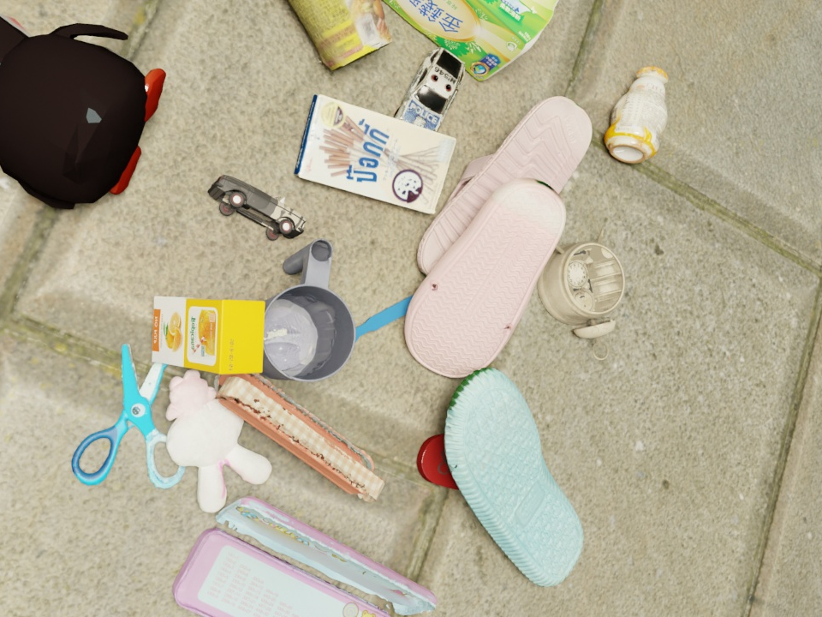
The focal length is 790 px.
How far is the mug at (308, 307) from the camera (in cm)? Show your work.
Edges: (315, 240), (308, 381)
Actual span ≈ 12.7 cm
Span in the image = sqrt((315 - 308)^2 + (381 - 240)^2) = 141 px
Depth = focal length * actual span / span in the image = 790 * 12.7 / 141 = 71.2 cm
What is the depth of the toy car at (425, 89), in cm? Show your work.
Edges: (452, 53), (414, 124)
Actual span ≈ 8.4 cm
Span in the image = sqrt((452 - 414)^2 + (124 - 53)^2) = 81 px
Depth = focal length * actual span / span in the image = 790 * 8.4 / 81 = 81.9 cm
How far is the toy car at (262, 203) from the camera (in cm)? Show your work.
Edges: (211, 185), (301, 234)
Actual span ≈ 9.6 cm
Span in the image = sqrt((301 - 211)^2 + (234 - 185)^2) = 102 px
Depth = focal length * actual span / span in the image = 790 * 9.6 / 102 = 74.4 cm
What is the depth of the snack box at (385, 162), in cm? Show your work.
Edges: (303, 134), (446, 176)
Actual span ≈ 14.8 cm
Span in the image = sqrt((446 - 303)^2 + (176 - 134)^2) = 149 px
Depth = focal length * actual span / span in the image = 790 * 14.8 / 149 = 78.5 cm
